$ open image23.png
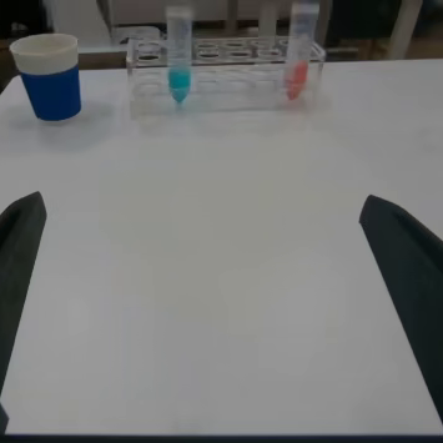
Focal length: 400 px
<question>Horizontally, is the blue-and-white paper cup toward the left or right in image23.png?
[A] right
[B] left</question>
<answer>B</answer>
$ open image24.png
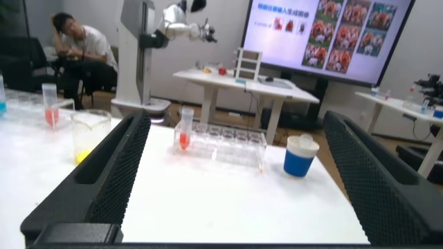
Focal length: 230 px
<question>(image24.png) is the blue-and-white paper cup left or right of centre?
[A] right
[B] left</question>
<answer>A</answer>
